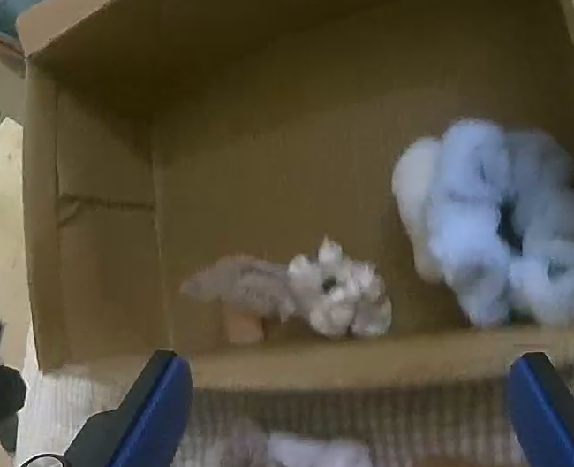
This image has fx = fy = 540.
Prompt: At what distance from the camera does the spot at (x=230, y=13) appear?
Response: Roughly 271 millimeters

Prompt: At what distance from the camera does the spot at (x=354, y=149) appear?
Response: Roughly 281 millimeters

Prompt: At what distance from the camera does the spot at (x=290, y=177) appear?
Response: Roughly 302 millimeters

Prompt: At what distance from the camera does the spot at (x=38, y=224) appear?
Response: Roughly 283 millimeters

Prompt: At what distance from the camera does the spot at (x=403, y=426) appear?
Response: Roughly 224 millimeters

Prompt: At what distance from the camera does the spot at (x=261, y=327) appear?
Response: Roughly 300 millimeters

